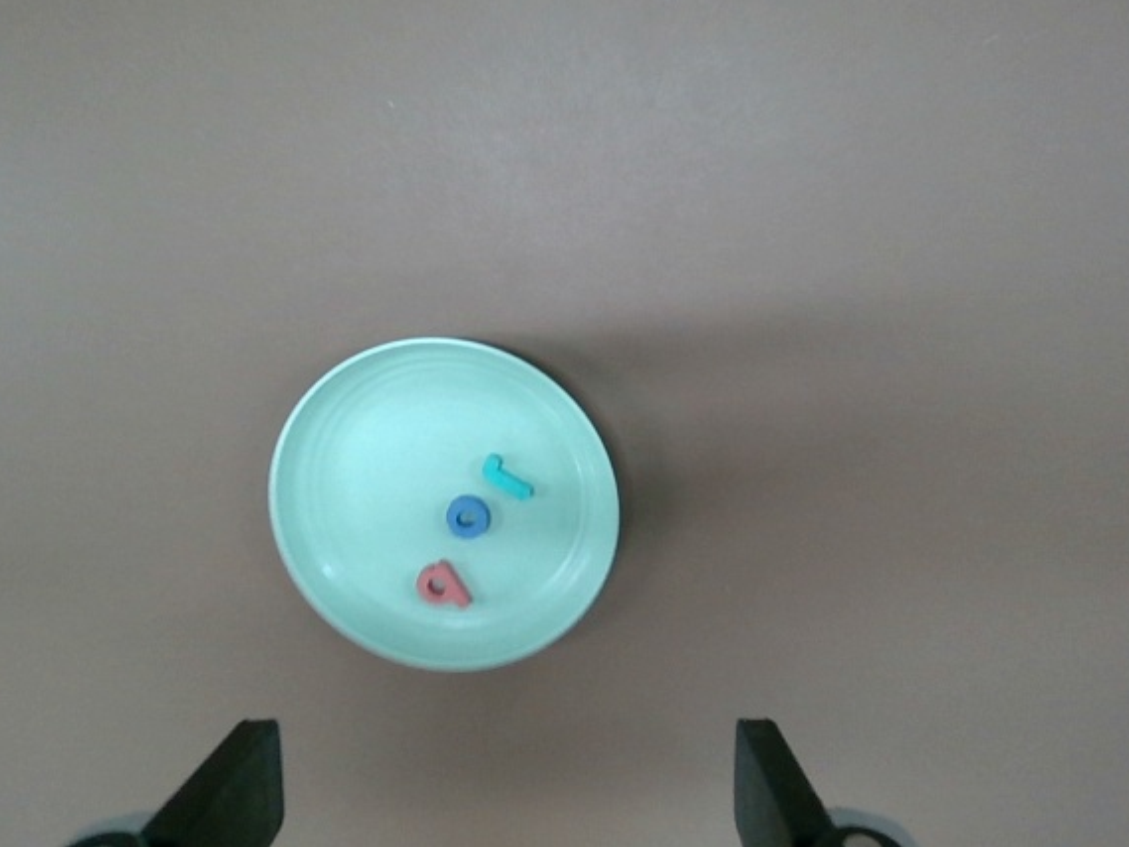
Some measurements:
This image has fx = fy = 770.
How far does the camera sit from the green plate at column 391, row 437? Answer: The camera is 17.4 inches from the green plate at column 391, row 437.
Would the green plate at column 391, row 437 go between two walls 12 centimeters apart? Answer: Nope.
